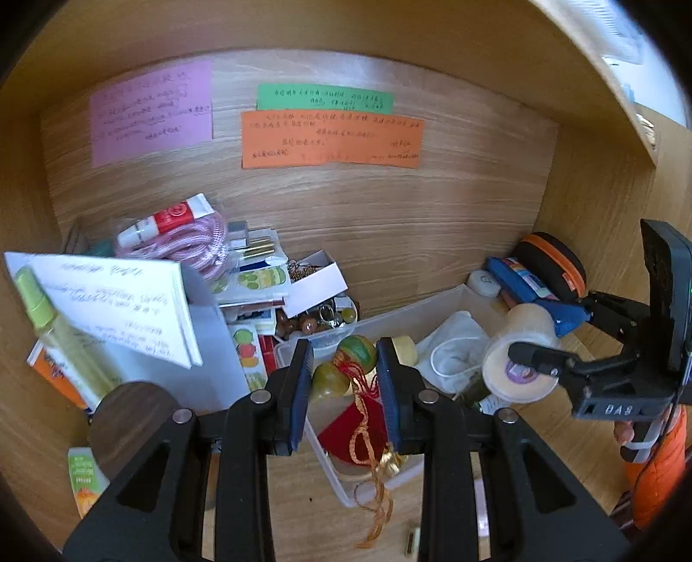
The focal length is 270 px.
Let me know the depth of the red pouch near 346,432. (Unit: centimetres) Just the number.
23.0
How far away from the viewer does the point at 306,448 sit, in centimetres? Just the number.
22.7
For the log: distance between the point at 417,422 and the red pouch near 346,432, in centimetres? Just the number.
19.4
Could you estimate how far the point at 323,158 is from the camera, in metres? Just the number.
0.267
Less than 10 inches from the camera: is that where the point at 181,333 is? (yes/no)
yes
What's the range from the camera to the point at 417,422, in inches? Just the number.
2.7
